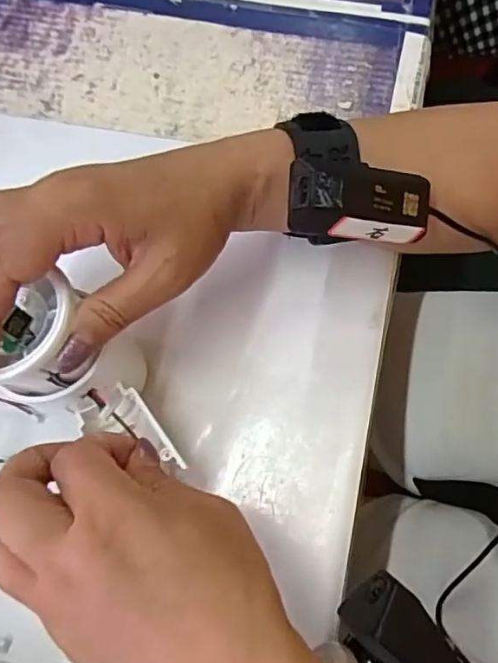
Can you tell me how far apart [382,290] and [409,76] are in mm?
171

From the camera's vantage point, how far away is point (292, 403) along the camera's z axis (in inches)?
11.95

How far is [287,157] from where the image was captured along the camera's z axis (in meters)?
0.26

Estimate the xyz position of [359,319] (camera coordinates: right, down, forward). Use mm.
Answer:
(69, -6, 311)

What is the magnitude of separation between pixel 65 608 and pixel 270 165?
0.20m

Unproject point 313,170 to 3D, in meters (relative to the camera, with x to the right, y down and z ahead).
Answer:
(0.030, -0.068, 0.228)

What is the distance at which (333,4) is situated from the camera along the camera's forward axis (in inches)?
15.77

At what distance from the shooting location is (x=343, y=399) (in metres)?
0.30

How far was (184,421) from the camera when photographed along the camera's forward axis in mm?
309

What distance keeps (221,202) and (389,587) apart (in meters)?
0.18

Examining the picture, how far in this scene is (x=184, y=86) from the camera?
39.2cm

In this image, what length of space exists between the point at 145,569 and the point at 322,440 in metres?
0.12

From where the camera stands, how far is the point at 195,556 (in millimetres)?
202

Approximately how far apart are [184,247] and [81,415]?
10.5cm

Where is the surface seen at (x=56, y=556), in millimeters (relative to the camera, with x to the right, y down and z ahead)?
(-65, 81, 205)

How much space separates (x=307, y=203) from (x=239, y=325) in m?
0.11

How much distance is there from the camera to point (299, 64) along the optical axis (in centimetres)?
38.6

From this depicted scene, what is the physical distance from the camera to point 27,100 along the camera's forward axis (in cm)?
40.3
